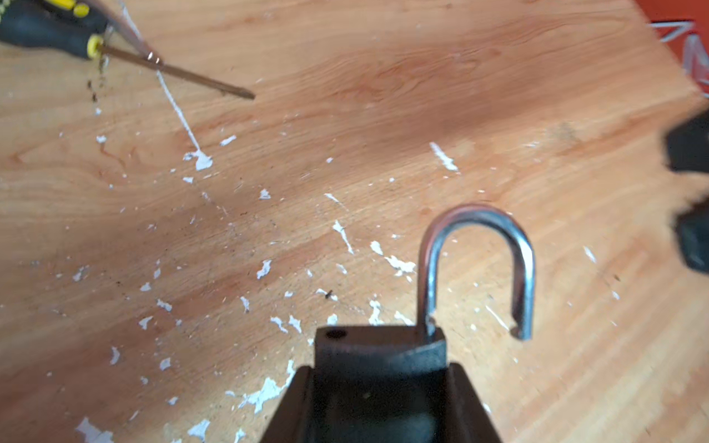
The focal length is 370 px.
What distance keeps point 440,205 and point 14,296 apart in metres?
0.250

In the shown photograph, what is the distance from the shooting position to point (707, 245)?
0.291ft

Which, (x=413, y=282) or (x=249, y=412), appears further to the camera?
(x=413, y=282)

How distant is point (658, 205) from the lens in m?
0.334

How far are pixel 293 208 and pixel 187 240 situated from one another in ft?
0.212

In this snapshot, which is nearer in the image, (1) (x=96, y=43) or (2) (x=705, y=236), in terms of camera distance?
(2) (x=705, y=236)

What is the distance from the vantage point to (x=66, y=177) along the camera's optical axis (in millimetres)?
223

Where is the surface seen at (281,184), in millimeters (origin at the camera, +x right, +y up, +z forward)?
(-48, 25, 252)

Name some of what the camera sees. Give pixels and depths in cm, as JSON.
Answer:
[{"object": "padlock", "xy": [379, 410], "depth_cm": 9.2}]

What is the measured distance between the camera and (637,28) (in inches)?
16.38

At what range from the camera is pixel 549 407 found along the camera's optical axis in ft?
0.832

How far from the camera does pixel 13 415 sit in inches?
7.54

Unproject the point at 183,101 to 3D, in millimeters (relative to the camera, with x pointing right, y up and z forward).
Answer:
(-115, 77, 252)

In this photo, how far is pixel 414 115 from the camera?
0.970 ft

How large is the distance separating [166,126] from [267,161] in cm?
6.7

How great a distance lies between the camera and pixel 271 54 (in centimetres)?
27.9

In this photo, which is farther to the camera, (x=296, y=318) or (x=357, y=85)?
(x=357, y=85)

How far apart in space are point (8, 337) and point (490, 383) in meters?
0.262
